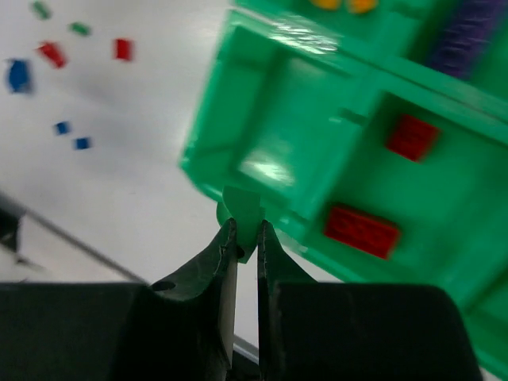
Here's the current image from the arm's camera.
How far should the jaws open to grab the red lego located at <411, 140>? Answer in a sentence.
Measured across, the red lego located at <411, 140> comes to 3.1 centimeters.
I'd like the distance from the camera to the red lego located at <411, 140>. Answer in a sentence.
Along the camera's viewing axis, the red lego located at <411, 140> is 26.1 centimeters out.
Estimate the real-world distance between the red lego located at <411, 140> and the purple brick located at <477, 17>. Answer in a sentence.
The segment joining the red lego located at <411, 140> and the purple brick located at <477, 17> has a length of 9.6 centimeters.
